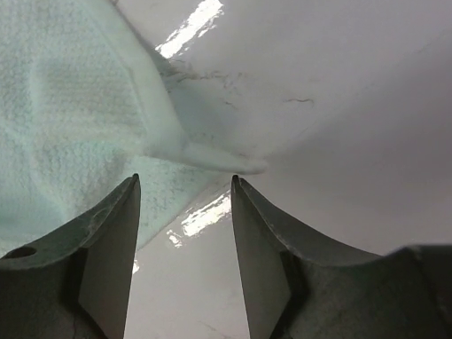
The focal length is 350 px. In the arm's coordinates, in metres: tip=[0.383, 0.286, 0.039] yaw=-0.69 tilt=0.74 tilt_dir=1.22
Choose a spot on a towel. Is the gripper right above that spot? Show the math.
Towel: at (40, 104)
Where the gripper would land: (199, 173)
Gap right in the picture ≈ -0.083 m
Gap up in the picture ≈ 0.034 m
Picture right, in the arm's axes = (cos(yaw), sin(yaw)) = (cos(-0.69), sin(-0.69)) = (0.771, -0.637)
Picture up, in the arm's axes = (-sin(yaw), cos(yaw)) = (0.637, 0.771)
Move = gap right × picture right + gap up × picture up = -0.083 × (0.771, -0.637) + 0.034 × (0.637, 0.771) = (-0.042, 0.079) m
Target = tip + move = (0.383, 0.286) + (-0.042, 0.079) = (0.341, 0.365) m
Distance to move = √((-0.042)² + 0.079²) = 0.089 m
Lined up (within 0.02 m)? 0.089 ≥ 0.02, so no
